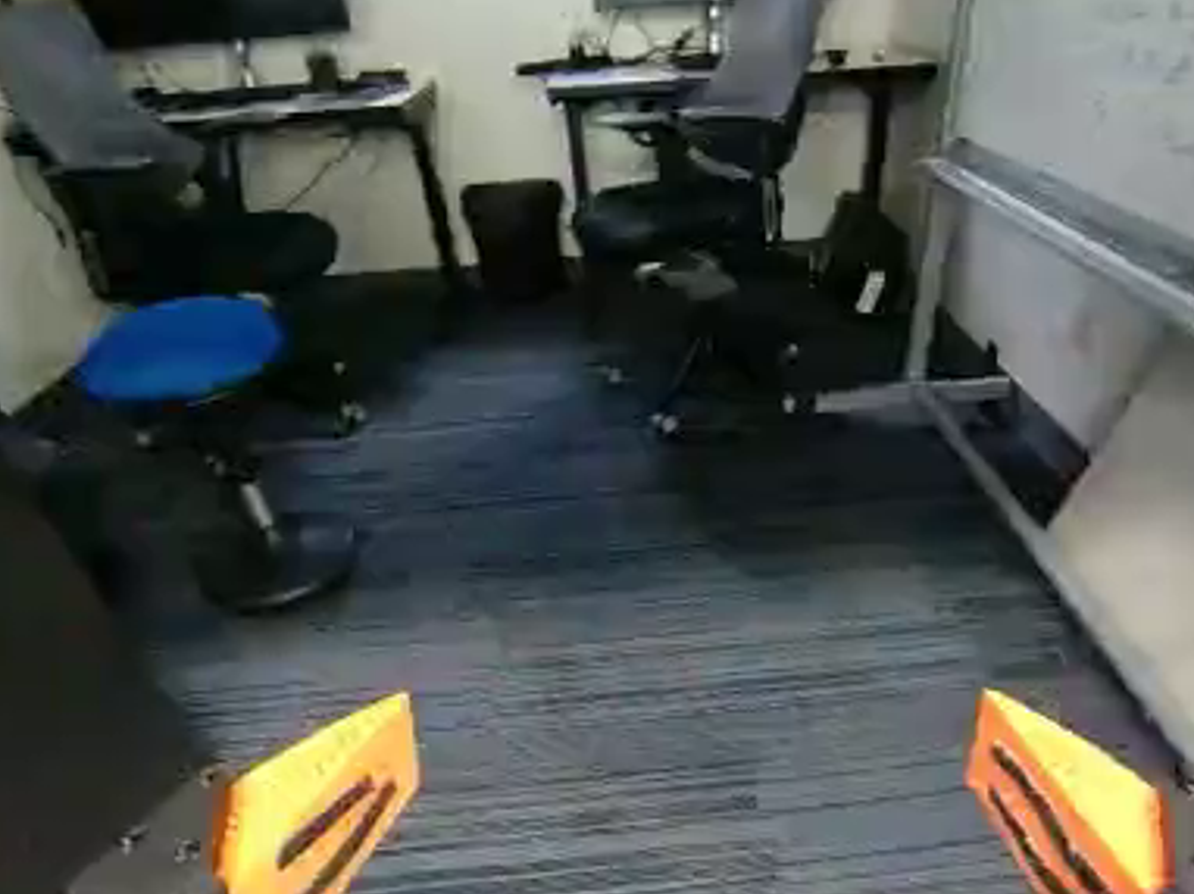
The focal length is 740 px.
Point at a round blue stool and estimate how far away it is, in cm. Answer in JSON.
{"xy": [173, 364], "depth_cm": 122.9}
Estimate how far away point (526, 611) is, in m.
1.490
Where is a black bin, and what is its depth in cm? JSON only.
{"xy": [514, 217], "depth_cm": 274.2}
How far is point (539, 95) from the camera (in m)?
2.696
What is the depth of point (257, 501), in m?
1.499
